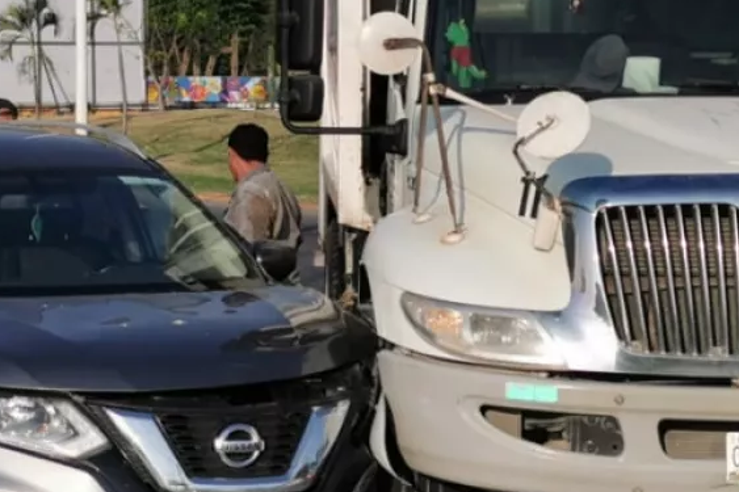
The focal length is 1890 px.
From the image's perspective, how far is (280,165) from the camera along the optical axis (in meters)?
34.7

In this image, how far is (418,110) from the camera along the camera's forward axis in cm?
730

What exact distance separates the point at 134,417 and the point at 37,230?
149 centimetres

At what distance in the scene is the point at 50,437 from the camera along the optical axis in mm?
5565

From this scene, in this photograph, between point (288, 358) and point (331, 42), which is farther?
point (331, 42)

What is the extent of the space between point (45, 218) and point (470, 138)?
1.59 m

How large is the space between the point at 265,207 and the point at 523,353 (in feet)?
14.3

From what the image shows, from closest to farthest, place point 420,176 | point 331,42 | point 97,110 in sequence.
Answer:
1. point 420,176
2. point 331,42
3. point 97,110

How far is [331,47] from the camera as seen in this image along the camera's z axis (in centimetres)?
996

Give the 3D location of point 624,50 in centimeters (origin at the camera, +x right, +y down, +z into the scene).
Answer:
(97, -75, 726)

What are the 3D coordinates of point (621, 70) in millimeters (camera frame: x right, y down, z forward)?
(954, -666, 7177)

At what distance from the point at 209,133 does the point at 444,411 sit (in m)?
36.9

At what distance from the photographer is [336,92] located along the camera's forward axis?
32.3 ft

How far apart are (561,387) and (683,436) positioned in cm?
41

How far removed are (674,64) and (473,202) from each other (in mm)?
1169

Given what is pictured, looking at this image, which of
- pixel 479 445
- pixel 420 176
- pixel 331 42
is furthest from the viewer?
pixel 331 42

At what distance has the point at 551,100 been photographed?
233 inches

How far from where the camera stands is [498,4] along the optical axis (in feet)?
24.5

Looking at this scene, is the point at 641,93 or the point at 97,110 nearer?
the point at 641,93

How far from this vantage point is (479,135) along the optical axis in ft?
22.2

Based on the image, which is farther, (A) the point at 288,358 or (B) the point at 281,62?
(B) the point at 281,62

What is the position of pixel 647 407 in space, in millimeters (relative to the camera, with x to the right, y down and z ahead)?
(818, 474, 5623)

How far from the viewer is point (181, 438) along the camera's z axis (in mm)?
5651
